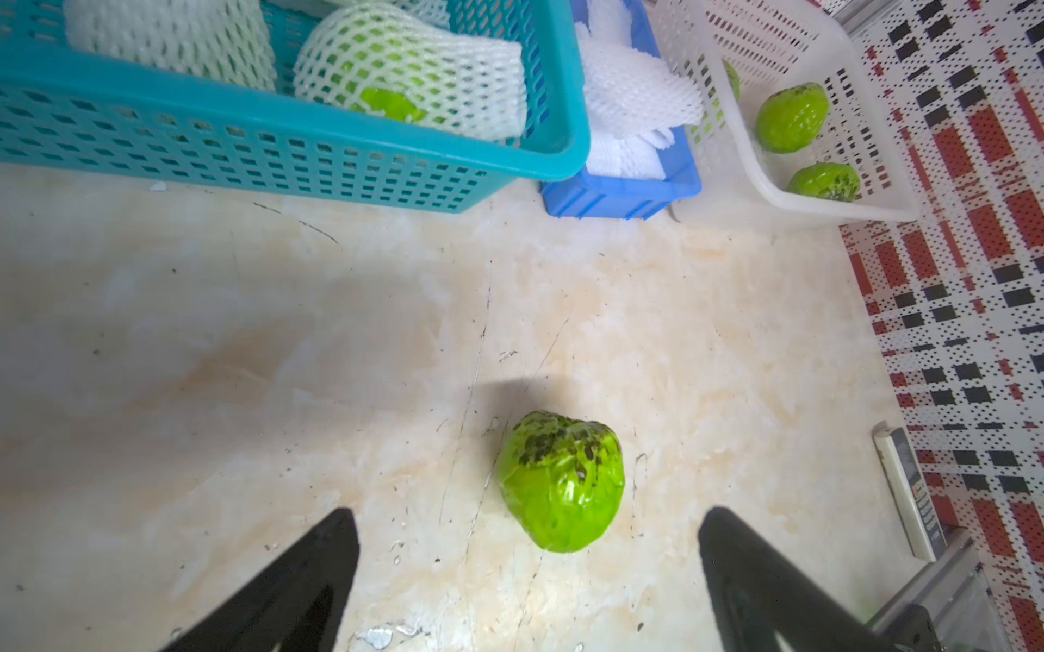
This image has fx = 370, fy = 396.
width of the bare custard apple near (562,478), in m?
approximately 0.069 meters

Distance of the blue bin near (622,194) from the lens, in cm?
approximately 27.2 centimeters

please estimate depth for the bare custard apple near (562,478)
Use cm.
approximately 18.1 centimeters

